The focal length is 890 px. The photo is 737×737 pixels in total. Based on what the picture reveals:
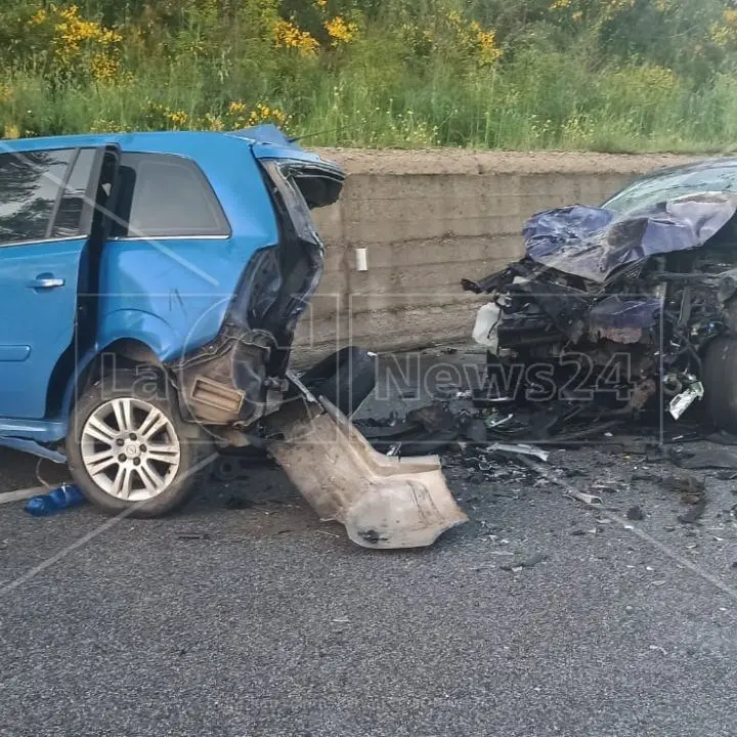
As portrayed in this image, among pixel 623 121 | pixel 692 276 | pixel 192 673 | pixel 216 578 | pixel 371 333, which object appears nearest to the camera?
pixel 192 673

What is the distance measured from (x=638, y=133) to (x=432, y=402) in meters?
9.31

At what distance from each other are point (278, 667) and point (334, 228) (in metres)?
6.50

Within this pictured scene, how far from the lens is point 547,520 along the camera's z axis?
4840 millimetres

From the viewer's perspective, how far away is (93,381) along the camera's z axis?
191 inches

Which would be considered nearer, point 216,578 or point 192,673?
point 192,673

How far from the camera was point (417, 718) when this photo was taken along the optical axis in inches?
115

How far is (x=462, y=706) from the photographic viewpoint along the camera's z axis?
300 cm

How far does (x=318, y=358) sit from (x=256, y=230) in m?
4.61

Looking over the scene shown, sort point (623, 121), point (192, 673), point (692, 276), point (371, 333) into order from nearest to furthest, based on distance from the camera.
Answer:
1. point (192, 673)
2. point (692, 276)
3. point (371, 333)
4. point (623, 121)

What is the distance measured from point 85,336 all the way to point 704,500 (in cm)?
357

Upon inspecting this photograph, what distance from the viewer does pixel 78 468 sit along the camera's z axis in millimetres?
4809

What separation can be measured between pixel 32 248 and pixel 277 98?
27.4 feet

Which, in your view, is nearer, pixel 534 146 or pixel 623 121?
pixel 534 146

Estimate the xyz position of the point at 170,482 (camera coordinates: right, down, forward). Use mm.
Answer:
(-1044, 601, 4707)

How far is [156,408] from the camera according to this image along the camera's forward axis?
4703 millimetres

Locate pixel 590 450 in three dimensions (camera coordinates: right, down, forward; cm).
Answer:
(154, 57, 619)

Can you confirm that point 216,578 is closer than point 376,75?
Yes

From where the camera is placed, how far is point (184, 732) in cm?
285

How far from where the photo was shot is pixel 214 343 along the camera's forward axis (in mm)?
4516

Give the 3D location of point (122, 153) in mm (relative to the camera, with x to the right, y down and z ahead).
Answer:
(-1337, -1170, 4852)

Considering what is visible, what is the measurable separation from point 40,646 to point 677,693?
234 centimetres

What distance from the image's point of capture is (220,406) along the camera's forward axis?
4523mm
